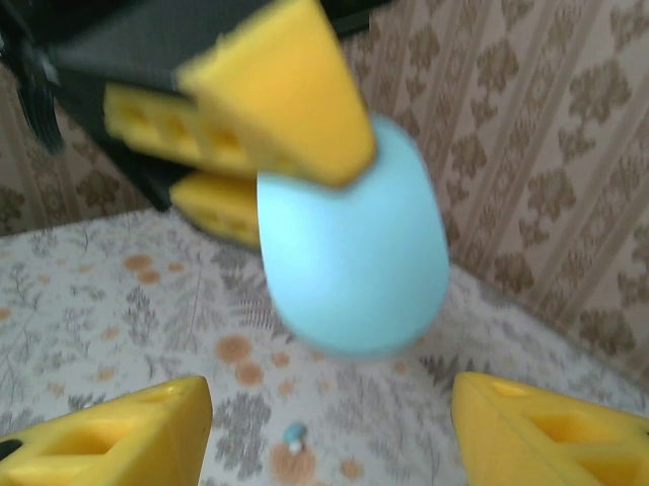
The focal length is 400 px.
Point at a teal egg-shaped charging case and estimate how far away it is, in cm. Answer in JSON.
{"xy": [355, 255], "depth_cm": 8.1}
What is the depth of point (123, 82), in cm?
7.8
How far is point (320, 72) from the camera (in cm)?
7.9
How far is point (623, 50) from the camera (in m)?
0.440
